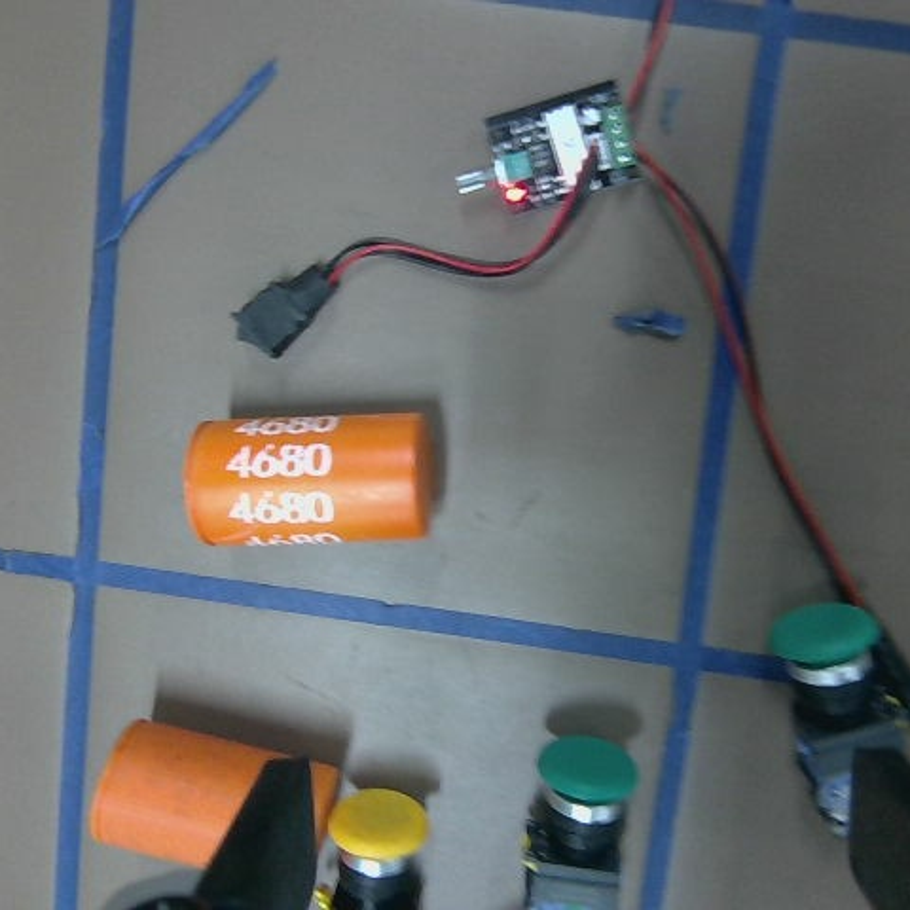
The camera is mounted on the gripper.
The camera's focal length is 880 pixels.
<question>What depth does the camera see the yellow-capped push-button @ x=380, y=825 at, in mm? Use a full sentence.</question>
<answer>The range from the camera to the yellow-capped push-button @ x=380, y=825 is 334 mm.</answer>
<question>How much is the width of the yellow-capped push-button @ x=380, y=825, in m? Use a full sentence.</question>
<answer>The real width of the yellow-capped push-button @ x=380, y=825 is roughly 0.037 m.</answer>
